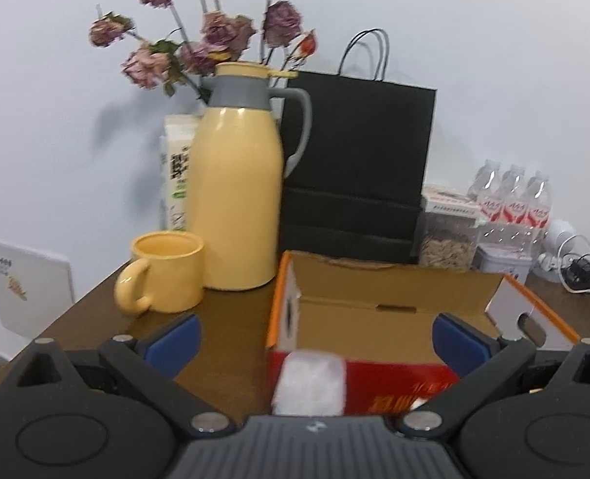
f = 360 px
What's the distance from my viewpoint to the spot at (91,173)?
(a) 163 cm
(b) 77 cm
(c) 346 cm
b
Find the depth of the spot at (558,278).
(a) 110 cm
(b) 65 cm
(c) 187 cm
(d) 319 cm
b
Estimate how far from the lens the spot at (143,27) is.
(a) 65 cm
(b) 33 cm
a
